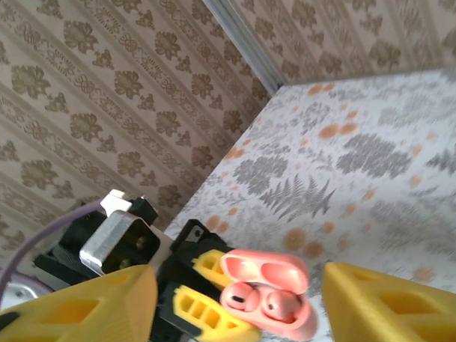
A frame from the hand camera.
[request] How far the fingers are from the earbud near (242, 297) in millimetres? Answer in JSON.
[reply] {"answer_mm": 93}
[request] Test item: indicate whether the lid near (282, 271) is located left or right of the gripper. Answer in JSON.
[reply] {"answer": "right"}
[request] Estimate how far from the lens the lid near (282, 271) is. Use millimetres. Answer in JSON.
[reply] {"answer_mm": 167}
